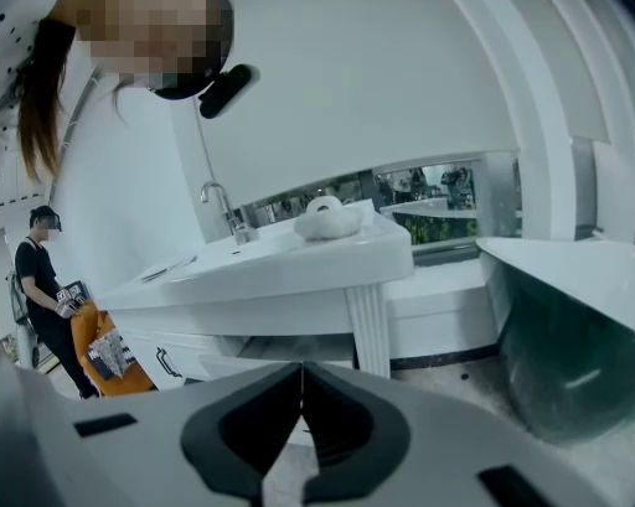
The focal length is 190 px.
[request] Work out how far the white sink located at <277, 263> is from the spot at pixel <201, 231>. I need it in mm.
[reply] 796 mm.
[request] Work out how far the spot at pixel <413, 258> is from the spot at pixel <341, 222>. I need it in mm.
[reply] 748 mm.
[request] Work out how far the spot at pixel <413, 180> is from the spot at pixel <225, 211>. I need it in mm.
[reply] 1280 mm.
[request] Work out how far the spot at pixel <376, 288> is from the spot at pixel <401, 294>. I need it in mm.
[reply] 586 mm.
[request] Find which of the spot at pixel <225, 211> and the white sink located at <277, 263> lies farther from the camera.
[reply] The spot at pixel <225, 211>.
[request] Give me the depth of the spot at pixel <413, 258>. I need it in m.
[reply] 0.945 m.
